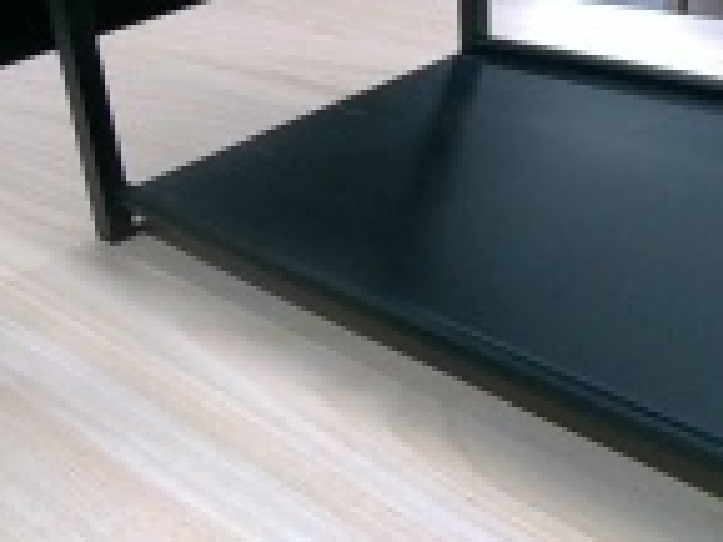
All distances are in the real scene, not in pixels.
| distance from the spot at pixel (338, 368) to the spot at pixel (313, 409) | 2.0 centimeters. |
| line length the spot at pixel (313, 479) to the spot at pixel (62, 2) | 17.2 centimeters. |
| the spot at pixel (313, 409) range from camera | 29.1 centimeters. |
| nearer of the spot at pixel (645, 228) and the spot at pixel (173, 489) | The spot at pixel (173, 489). |
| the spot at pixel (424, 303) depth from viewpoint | 30.7 centimeters. |
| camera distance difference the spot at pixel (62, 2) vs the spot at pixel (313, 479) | 6.9 centimeters. |
